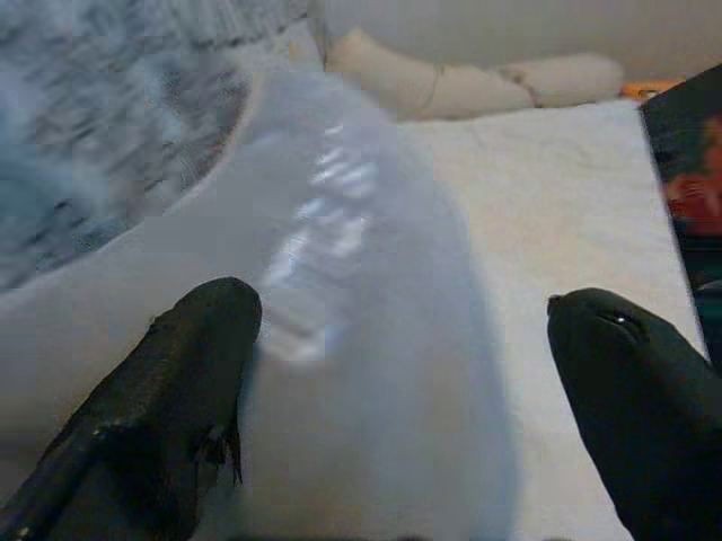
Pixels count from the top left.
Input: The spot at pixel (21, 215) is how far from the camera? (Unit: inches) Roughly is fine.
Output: 6 inches
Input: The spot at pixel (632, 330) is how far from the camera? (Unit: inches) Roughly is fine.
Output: 3 inches
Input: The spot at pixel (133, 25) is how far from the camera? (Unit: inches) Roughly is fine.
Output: 11 inches
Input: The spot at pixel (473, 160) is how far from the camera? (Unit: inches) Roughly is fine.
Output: 34 inches
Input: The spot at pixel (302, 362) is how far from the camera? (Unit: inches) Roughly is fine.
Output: 5 inches
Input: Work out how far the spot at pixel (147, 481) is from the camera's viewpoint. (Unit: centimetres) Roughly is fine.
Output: 6 centimetres
